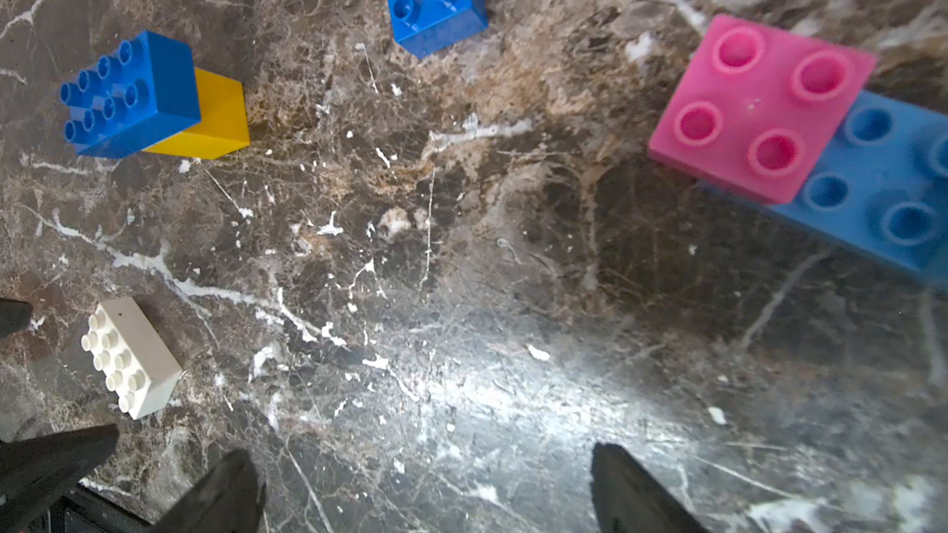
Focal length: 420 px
The alignment correction needed for the pink brick at pixel 769,86 in the end effector's frame is 0.076 metres to the right and 0.073 metres up.
In the gripper's frame, the small blue brick at pixel 907,164 sits relative to its pointing line, up or down, at 0.057 metres up.
The forward distance from the fingertips along the approach axis to the small blue brick at pixel 907,164 is 0.032 metres.
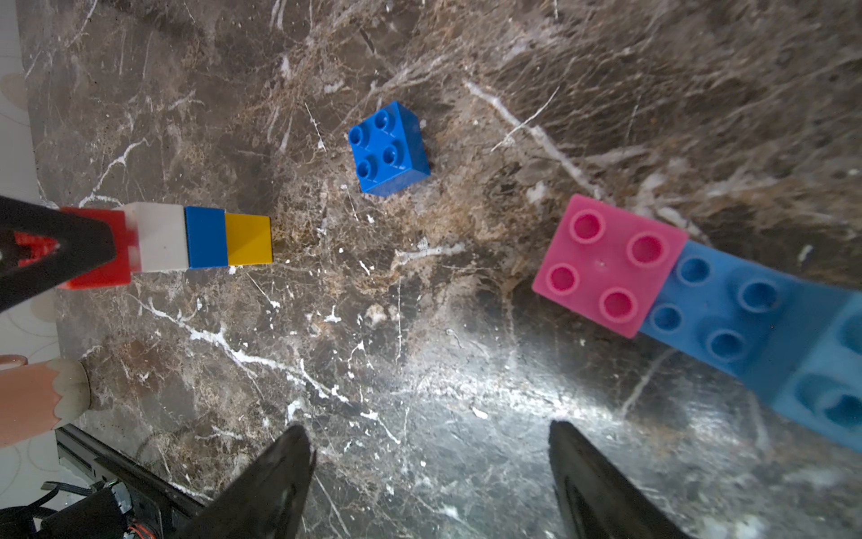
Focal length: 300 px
The alignment correction needed for the red lego block at pixel 615,251 in the end effector's frame is 0.054 metres to the right and 0.052 metres up.
In the gripper's frame, the studded blue brick at pixel 390,158 sits relative to its pointing line, up or down, at 0.067 metres up.
The forward distance from the fingertips along the approach axis to the red lego block at pixel 615,251 is 0.019 metres.
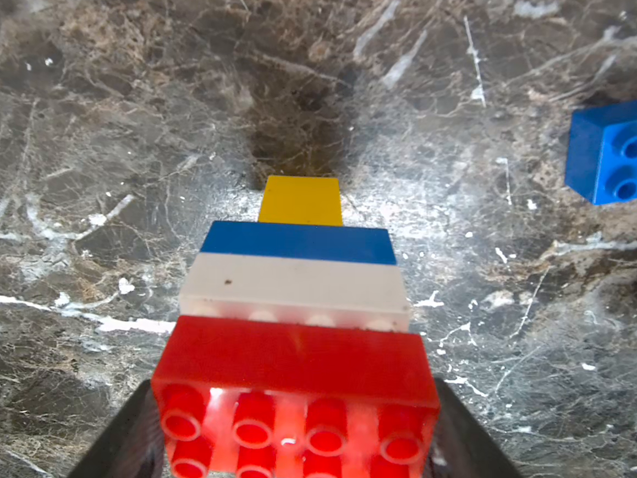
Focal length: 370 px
The alignment correction needed for the blue block at pixel 633,140 in the end effector's frame is 0.125 metres to the right and 0.044 metres up.
The forward distance from the fingertips along the approach axis to the blue block at pixel 633,140 is 0.066 metres.
